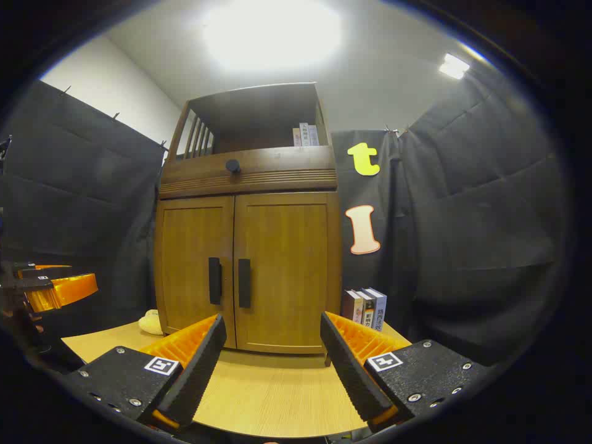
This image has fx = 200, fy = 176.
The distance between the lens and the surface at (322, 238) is 49.3cm.
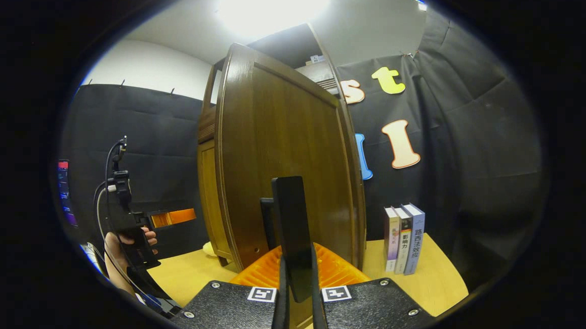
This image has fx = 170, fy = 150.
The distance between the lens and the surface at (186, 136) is 115.7cm.
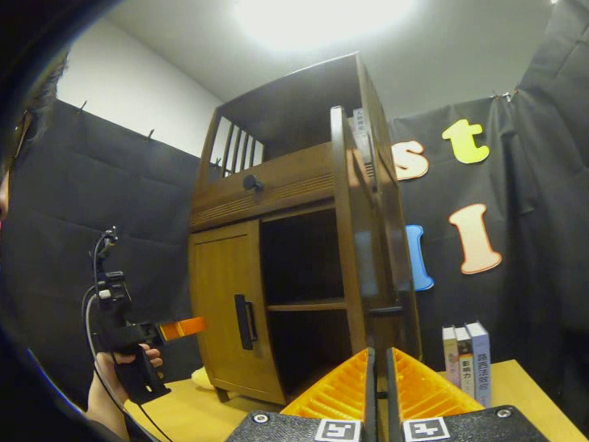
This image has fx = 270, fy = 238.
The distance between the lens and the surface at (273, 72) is 211.7cm.
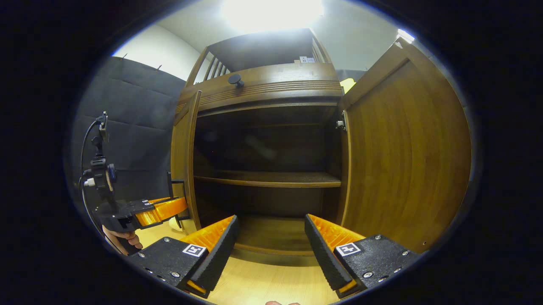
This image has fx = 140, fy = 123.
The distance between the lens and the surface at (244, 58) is 66.7cm.
